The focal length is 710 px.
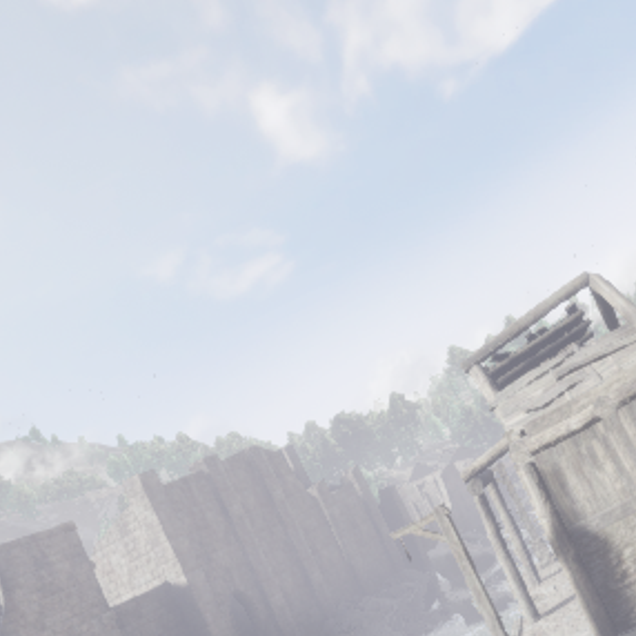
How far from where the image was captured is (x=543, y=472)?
57.7 feet

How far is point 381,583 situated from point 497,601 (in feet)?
57.4

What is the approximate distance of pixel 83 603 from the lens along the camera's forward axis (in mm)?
33665

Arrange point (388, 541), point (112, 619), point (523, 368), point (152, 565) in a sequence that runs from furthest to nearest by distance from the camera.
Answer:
point (388, 541) > point (152, 565) > point (112, 619) > point (523, 368)

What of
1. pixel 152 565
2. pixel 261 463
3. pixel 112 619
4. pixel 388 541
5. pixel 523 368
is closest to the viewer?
pixel 523 368

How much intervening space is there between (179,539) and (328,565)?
1266 centimetres

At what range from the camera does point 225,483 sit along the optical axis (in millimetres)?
44380

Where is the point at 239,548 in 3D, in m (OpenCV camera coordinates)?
(-4.46, 13.95, 42.90)

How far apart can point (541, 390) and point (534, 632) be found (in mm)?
7863

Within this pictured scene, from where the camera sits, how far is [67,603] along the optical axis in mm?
33122

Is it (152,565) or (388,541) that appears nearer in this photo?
(152,565)

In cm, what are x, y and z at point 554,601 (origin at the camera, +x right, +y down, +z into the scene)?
(813, 975, 2258)

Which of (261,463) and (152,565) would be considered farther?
(261,463)

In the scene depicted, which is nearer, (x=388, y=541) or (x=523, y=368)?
(x=523, y=368)

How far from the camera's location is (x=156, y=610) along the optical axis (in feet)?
124

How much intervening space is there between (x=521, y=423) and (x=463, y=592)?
2848 centimetres

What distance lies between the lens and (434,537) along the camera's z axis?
16.5m

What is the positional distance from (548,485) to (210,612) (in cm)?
2659

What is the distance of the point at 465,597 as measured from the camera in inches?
1605

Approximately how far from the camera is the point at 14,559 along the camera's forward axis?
32574 mm

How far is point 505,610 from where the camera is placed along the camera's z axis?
104 ft

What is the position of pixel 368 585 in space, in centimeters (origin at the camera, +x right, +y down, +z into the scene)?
(374, 1928, 4940)

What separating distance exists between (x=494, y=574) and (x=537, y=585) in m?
18.2
